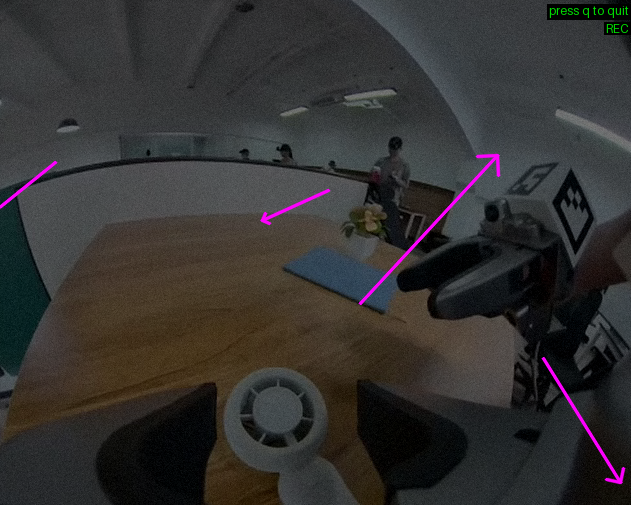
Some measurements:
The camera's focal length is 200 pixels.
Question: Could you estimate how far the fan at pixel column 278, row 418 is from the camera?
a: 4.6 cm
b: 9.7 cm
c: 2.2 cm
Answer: b: 9.7 cm

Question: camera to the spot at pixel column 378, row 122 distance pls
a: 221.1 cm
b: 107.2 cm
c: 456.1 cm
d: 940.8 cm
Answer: c: 456.1 cm

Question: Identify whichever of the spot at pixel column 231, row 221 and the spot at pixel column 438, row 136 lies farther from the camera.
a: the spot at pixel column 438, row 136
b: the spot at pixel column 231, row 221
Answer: a: the spot at pixel column 438, row 136

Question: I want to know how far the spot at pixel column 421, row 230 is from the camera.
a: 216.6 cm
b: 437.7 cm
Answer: b: 437.7 cm

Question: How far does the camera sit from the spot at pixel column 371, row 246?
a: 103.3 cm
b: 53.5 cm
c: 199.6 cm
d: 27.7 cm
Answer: b: 53.5 cm

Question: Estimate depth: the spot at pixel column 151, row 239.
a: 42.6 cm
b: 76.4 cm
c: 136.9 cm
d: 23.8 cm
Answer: a: 42.6 cm

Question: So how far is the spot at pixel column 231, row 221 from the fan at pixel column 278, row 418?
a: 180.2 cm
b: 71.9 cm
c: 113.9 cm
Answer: b: 71.9 cm

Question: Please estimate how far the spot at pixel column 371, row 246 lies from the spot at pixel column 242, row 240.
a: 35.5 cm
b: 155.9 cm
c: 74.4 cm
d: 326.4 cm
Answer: a: 35.5 cm

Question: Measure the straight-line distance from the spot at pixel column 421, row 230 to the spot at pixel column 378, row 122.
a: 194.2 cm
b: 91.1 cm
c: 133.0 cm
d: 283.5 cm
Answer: d: 283.5 cm

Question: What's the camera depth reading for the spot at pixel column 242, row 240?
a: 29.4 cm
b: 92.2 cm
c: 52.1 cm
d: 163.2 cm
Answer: c: 52.1 cm

